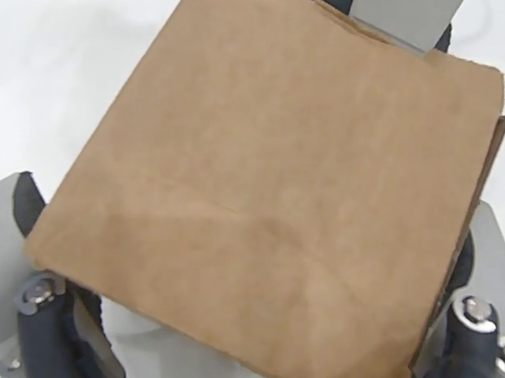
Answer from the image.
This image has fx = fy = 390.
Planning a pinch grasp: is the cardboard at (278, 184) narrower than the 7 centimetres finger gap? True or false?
False
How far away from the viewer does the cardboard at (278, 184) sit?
It's about 9.2 centimetres away.
